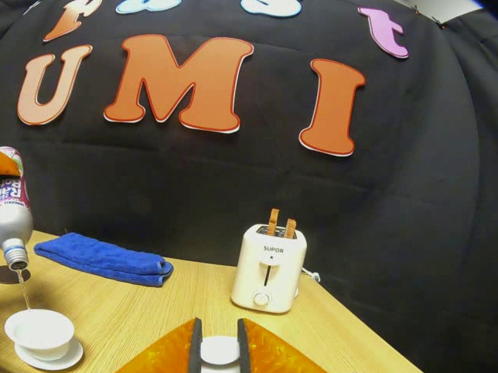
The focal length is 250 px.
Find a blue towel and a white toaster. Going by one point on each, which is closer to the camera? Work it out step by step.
Blue towel: pixel (92, 256), depth ≈ 53.2 cm
White toaster: pixel (271, 256), depth ≈ 40.6 cm
Compare the depths: 40.6 < 53.2
Closer: white toaster
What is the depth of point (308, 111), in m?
0.527
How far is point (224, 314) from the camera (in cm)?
41.1
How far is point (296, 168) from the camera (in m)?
0.570
